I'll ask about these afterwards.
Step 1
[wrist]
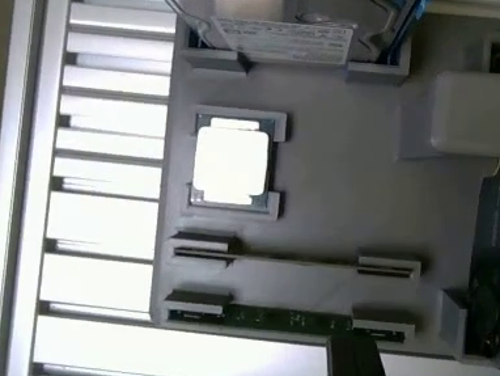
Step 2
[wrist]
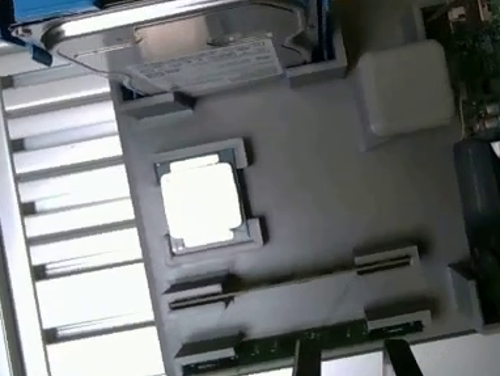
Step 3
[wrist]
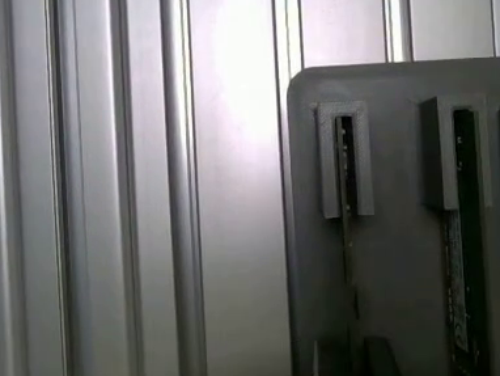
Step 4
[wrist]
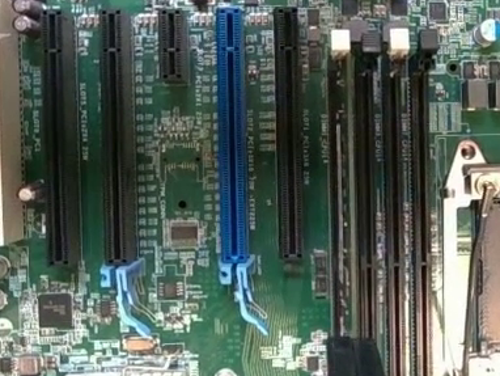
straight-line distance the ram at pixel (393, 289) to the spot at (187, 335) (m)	0.078
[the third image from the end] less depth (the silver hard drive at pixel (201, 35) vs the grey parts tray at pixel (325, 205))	silver hard drive
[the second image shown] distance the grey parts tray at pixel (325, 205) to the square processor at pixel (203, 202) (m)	0.071
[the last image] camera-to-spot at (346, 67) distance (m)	0.184
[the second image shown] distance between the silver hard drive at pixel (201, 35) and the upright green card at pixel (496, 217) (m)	0.154
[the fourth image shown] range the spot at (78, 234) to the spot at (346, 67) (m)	0.115
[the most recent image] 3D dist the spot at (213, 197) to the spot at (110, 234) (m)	0.038
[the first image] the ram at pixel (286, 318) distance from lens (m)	0.312
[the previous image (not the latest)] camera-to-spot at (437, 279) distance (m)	0.173
